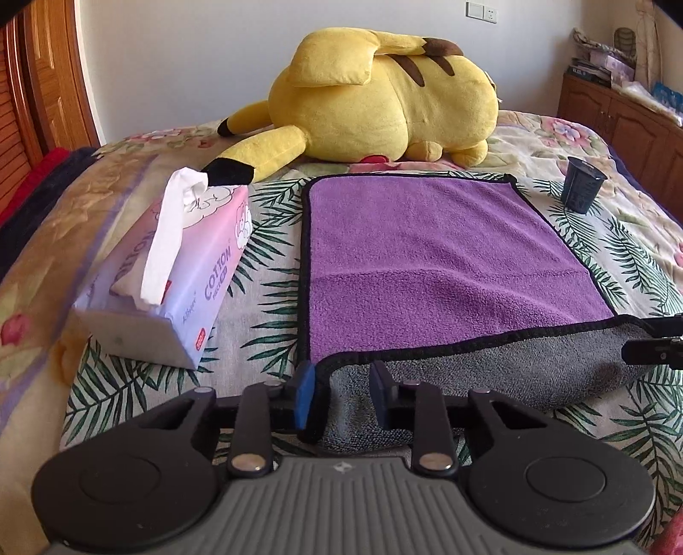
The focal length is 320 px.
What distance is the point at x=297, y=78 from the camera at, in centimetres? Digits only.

34.4

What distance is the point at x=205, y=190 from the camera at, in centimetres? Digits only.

24.5

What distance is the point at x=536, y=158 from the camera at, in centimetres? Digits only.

52.7

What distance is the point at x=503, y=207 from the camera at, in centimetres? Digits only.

33.7

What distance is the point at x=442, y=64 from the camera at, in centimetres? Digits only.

39.9

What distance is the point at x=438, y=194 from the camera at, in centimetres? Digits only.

35.2

